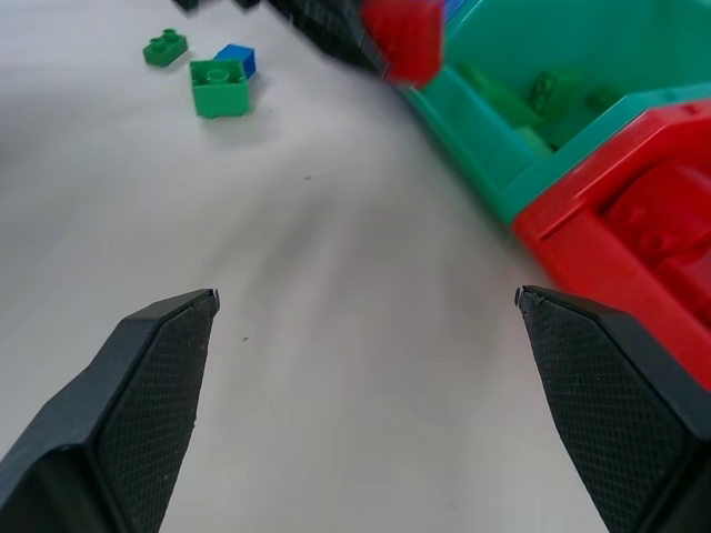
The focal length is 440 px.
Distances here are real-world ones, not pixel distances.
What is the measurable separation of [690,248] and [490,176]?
0.285ft

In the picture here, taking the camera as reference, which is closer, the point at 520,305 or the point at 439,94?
the point at 520,305

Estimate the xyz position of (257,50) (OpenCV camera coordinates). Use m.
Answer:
(-0.069, -0.160, 0.325)

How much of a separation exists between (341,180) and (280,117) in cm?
6.8

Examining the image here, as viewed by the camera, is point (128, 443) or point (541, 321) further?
point (541, 321)

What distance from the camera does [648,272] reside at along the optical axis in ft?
0.514

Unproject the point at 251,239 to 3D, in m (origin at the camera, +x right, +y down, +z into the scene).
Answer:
(-0.047, -0.012, 0.211)

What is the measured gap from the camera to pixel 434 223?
22.9 centimetres

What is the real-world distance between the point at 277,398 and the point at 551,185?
0.144m

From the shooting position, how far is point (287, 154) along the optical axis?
0.832 ft

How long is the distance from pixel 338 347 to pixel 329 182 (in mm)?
100

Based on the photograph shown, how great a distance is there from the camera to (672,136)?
174 mm

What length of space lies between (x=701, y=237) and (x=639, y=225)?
21 mm

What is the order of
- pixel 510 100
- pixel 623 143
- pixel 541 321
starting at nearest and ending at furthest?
pixel 541 321, pixel 623 143, pixel 510 100

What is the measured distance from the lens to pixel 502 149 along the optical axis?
0.216m

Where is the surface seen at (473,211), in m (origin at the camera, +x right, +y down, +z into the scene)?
(0.067, -0.029, 0.236)

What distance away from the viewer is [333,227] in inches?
8.71

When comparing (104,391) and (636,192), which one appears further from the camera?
(636,192)

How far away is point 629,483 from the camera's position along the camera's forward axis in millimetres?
64

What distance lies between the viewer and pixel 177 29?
335mm

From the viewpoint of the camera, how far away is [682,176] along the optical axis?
0.562 feet

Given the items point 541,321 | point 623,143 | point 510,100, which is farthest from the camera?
point 510,100

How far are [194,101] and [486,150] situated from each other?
0.548ft
